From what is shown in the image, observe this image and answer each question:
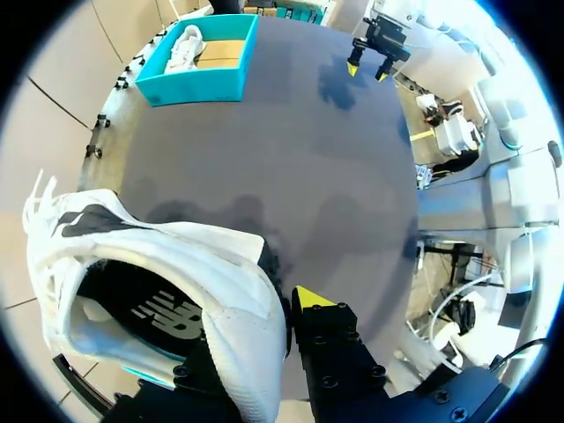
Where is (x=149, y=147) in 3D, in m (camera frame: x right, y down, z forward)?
(-0.376, -0.196, 0.412)

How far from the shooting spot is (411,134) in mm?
1539

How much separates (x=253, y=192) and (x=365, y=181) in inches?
12.97

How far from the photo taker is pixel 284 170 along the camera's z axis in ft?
1.548

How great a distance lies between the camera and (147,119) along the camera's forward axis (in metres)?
0.412

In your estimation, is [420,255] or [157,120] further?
[420,255]

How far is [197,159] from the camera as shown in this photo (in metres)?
0.436

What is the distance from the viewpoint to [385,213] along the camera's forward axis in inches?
20.43

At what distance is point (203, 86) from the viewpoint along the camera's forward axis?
37.6 cm

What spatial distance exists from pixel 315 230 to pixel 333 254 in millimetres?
85

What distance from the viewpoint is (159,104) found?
0.411 m

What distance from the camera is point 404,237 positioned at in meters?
0.528

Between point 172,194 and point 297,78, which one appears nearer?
point 172,194

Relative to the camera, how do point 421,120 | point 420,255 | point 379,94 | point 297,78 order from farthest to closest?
point 421,120, point 420,255, point 379,94, point 297,78

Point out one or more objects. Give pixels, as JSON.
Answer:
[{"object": "white shoe", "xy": [167, 282]}]

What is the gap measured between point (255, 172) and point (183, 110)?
30.2 centimetres

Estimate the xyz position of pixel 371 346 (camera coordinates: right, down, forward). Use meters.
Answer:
(0.330, 0.475, 0.492)

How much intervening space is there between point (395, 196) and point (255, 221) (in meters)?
0.454
